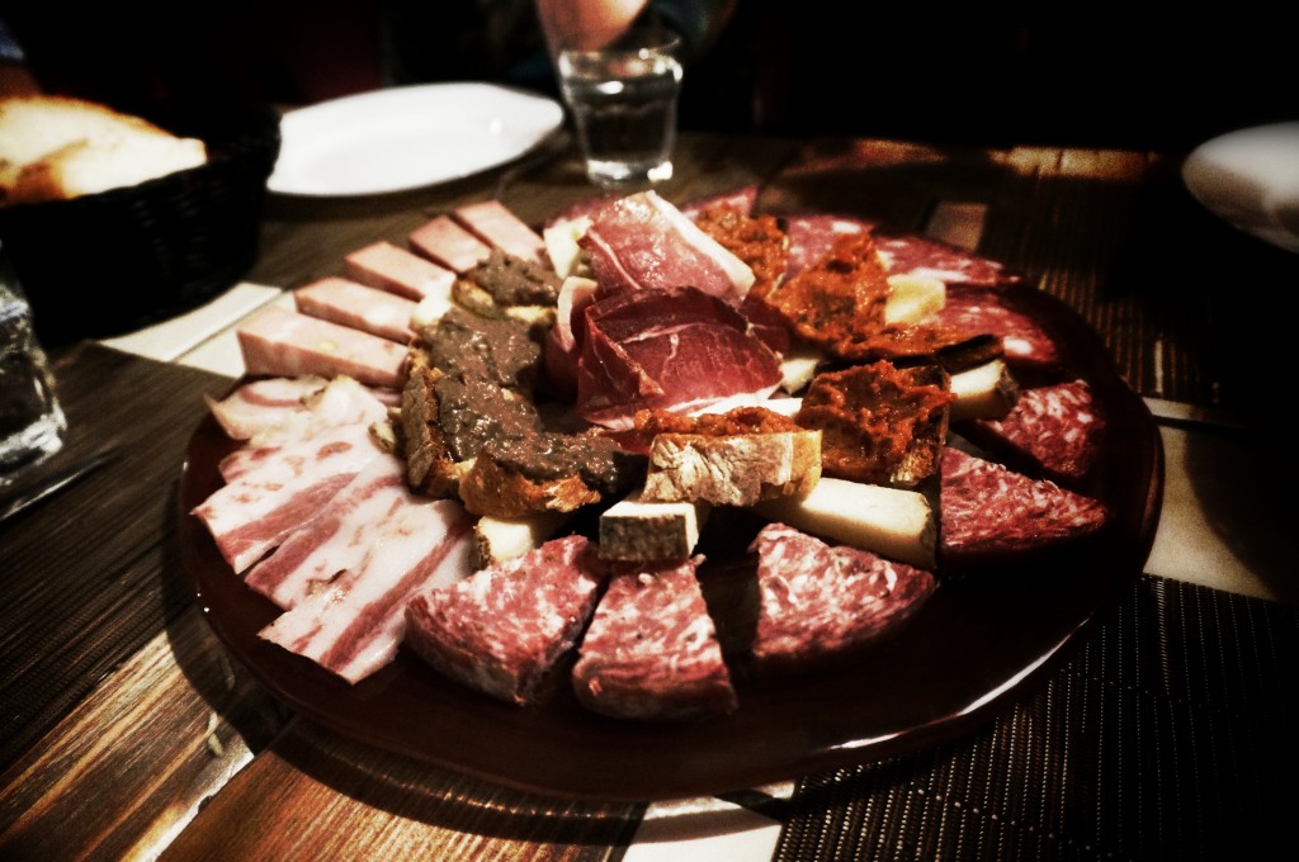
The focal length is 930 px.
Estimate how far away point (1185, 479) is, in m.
0.344
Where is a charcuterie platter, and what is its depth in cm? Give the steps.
Pixel: (770, 710)
Edges: (287, 702), (1137, 571)
Size in the image = sqrt((1137 - 287)^2 + (702 - 571)^2) = 860 px
Physical size ≈ 24.0 cm
Depth = focal length * physical size / size in the image = 930 * 24.0 / 860 = 26.0 cm
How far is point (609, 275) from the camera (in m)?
0.389
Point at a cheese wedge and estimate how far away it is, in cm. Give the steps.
Pixel: (863, 519)
Edges: (752, 506), (936, 534)
Size in the image = sqrt((936 - 752)^2 + (534 - 506)^2) = 186 px
Physical size ≈ 5.9 cm
Depth = focal length * physical size / size in the image = 930 * 5.9 / 186 = 29.5 cm
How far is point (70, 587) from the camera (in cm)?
34.7
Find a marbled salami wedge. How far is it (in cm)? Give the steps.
Pixel: (509, 620)
Edges: (426, 661), (605, 568)
Size in the image = sqrt((605 - 426)^2 + (661 - 568)^2) = 202 px
Physical size ≈ 5.9 cm
Depth = focal length * physical size / size in the image = 930 * 5.9 / 202 = 27.2 cm
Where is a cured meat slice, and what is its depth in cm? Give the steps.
Pixel: (379, 590)
Edges: (307, 657), (463, 512)
Size in the image = sqrt((463 - 307)^2 + (657 - 512)^2) = 213 px
Physical size ≈ 6.8 cm
Depth = focal length * physical size / size in the image = 930 * 6.8 / 213 = 29.7 cm
